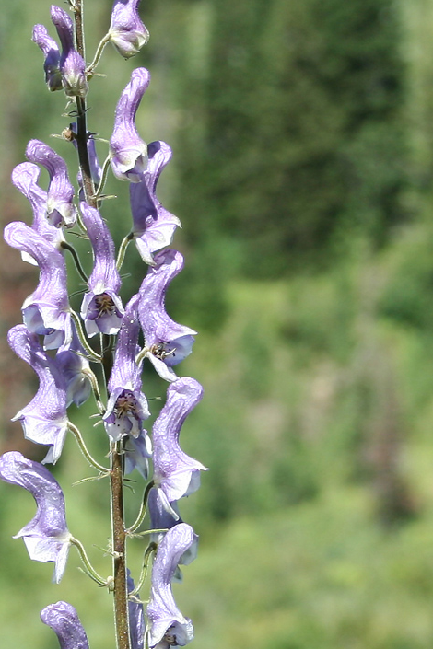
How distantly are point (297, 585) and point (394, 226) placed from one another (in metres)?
23.3

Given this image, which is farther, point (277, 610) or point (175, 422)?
point (277, 610)

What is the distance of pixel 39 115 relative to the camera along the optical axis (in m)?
45.4

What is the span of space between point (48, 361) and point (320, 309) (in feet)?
167

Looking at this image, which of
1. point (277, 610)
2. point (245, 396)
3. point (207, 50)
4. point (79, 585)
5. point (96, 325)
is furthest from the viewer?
point (207, 50)

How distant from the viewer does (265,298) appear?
56647 mm

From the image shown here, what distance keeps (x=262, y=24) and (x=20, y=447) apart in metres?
35.2

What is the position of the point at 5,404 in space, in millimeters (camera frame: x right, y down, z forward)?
(-7379, 2811, 44018)

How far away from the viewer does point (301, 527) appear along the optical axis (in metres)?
44.0

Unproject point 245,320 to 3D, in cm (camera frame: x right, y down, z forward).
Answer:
(126, -16, 5474)

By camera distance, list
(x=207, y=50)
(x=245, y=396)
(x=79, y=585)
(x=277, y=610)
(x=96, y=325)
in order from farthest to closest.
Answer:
1. (x=207, y=50)
2. (x=245, y=396)
3. (x=277, y=610)
4. (x=79, y=585)
5. (x=96, y=325)

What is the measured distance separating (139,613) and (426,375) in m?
49.2

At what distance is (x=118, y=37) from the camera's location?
376 cm

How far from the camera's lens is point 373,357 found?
51.0 m

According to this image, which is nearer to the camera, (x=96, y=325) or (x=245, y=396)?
(x=96, y=325)

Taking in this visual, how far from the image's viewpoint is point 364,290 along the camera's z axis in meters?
55.4

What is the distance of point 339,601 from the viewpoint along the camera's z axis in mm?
40328

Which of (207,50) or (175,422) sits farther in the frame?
(207,50)

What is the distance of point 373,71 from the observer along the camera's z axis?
6204 cm

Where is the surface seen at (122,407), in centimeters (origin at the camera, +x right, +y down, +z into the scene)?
(-25, 22, 337)

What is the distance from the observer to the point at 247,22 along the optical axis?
67.4 m

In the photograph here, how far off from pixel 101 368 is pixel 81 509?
111 ft

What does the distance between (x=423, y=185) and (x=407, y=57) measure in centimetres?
1010
